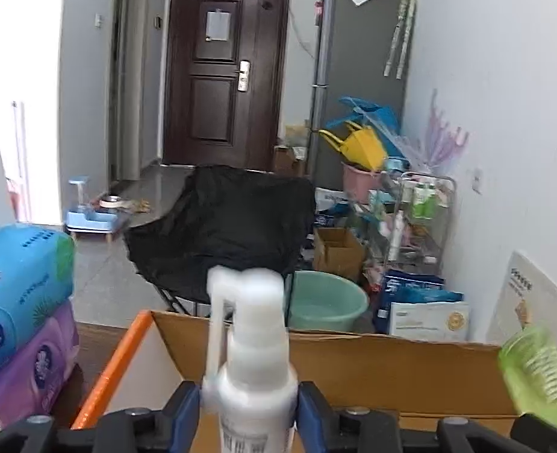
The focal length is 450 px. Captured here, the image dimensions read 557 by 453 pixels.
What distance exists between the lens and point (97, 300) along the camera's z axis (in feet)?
6.13

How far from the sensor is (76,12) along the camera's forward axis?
2209 millimetres

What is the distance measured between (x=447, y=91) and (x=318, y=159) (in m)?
1.00

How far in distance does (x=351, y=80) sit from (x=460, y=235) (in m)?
1.33

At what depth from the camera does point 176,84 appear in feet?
13.72

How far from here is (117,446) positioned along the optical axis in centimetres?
7.6

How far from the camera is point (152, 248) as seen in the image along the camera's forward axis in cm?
134.1

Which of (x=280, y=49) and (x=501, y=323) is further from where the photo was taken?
(x=280, y=49)

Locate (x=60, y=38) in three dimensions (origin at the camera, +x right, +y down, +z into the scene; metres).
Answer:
(-1.143, -1.050, 2.080)

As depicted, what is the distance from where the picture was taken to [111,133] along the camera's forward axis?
3195mm

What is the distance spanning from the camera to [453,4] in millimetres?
1827

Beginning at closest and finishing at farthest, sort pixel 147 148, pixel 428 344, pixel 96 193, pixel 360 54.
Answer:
pixel 428 344 → pixel 360 54 → pixel 96 193 → pixel 147 148

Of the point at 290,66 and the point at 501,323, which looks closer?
the point at 501,323

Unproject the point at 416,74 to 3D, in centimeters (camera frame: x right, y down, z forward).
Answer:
(78.4, -87.4, 238.4)

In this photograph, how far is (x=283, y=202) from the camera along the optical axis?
57.23 inches

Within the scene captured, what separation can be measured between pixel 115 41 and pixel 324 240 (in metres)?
2.23

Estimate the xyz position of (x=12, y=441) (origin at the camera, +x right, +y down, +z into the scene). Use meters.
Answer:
(-0.054, 0.042, 0.072)

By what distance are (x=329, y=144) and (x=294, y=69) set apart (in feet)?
5.97

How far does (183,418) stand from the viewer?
10.4cm

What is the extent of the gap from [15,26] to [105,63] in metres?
0.83

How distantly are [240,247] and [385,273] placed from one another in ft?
2.13

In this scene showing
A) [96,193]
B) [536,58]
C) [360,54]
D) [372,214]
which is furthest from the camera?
[96,193]

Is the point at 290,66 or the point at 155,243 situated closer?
the point at 155,243
